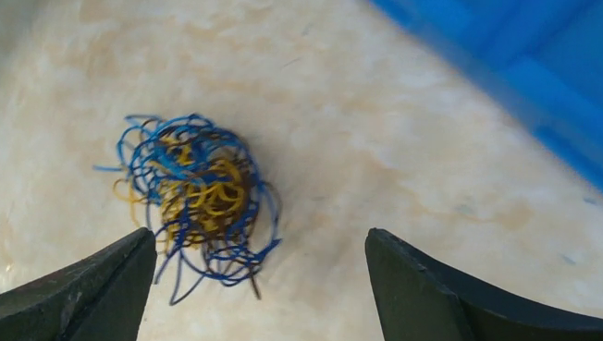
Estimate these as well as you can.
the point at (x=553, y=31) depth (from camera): 23 cm
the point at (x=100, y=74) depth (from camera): 31 cm
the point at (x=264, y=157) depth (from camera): 27 cm
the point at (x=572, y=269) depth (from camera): 22 cm
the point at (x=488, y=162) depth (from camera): 24 cm
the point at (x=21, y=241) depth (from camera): 31 cm
